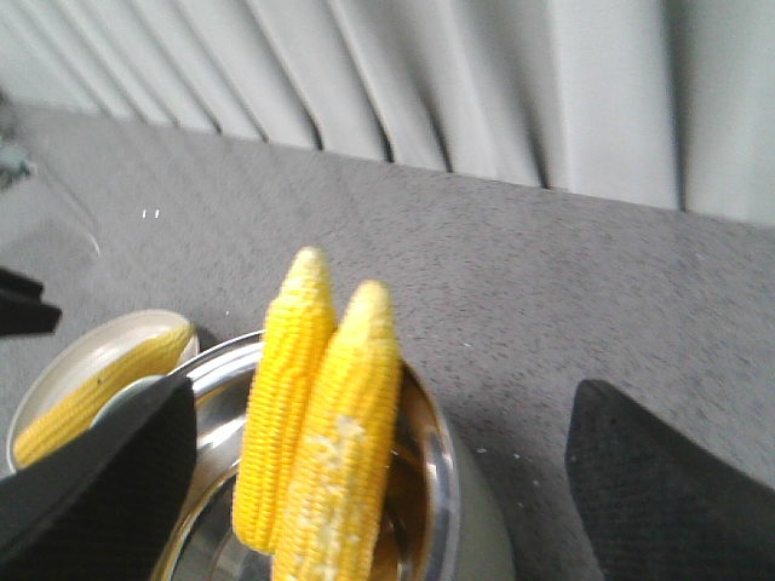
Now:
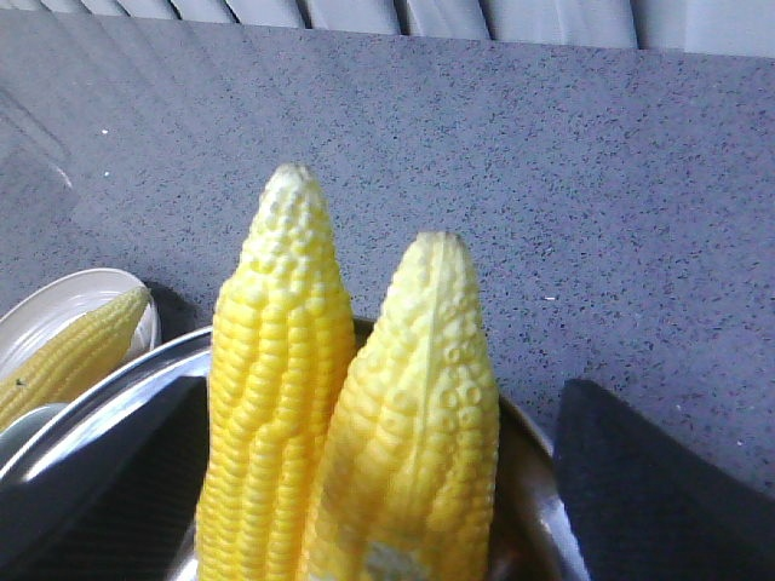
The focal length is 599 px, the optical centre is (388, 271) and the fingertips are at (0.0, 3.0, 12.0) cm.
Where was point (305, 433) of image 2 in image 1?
[307, 375]
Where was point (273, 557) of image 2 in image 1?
[286, 442]
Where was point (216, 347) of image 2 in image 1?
[269, 331]
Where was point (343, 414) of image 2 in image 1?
[327, 359]
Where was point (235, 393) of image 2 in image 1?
[277, 352]
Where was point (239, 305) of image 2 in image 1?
[281, 310]
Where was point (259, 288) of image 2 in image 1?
[292, 302]
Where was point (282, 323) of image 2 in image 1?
[302, 319]
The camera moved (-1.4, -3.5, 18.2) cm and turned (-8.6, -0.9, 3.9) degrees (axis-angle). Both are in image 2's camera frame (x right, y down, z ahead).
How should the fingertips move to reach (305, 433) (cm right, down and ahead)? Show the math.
Same point in image 1: (307, 375)
Lens distortion: small
Corrected for the turn = (307, 375) rotated by (8.6, 0.9, -3.9) degrees = (322, 289)
Disparity in y = 289 − 433 = -144 px
Pixels from centre = 289 − 271 = 18 px
Depth = (focal length × move down − pixels from centre × move ahead) ÷ disparity = (599 × (-3.5) − 18 × 18.2) ÷ (-144) = (-2096.5 − 327.6) ÷ (-144) = -2424.1 ÷ (-144) = 16.8 cm
Right of the camera = (x − centre x) × depth ÷ focal length = (305 − 388) × 16.8 ÷ 599 = -2.3 cm
Down from the camera = (y − centre y) × depth ÷ focal length = (433 − 271) × 16.8 ÷ 599 = 4.5 cm
From the fingertips = (right, down, depth) − fingertips = (-2.3, 4.5, 16.8) − (0.0, 3.0, 12.0) = (-2.3, 1.5, 4.8) cm
If I closed now, would that point be between the fingertips? no
